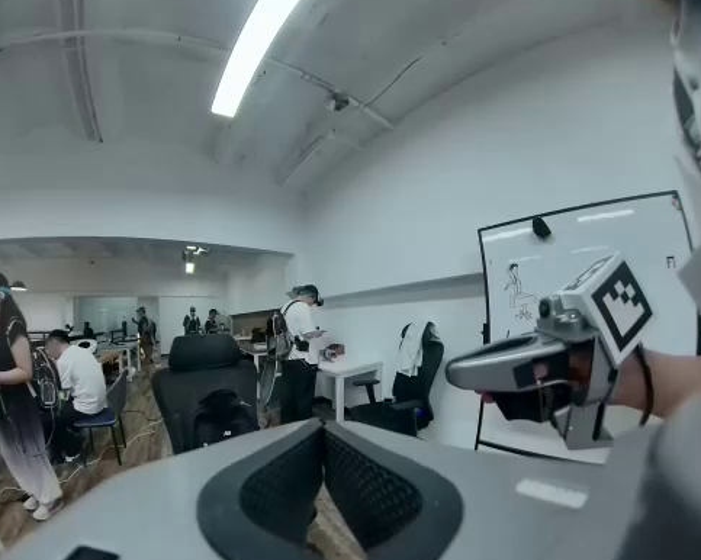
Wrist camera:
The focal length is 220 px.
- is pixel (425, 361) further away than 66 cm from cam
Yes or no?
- yes
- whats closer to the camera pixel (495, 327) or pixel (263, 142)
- pixel (495, 327)
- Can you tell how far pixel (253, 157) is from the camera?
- roughly 257 cm
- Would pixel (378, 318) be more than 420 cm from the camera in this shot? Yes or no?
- no
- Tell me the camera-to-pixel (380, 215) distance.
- roughly 213 cm
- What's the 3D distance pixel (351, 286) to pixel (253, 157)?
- roughly 213 cm
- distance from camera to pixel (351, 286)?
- roughly 235 cm
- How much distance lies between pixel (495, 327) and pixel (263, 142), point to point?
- roughly 294 cm
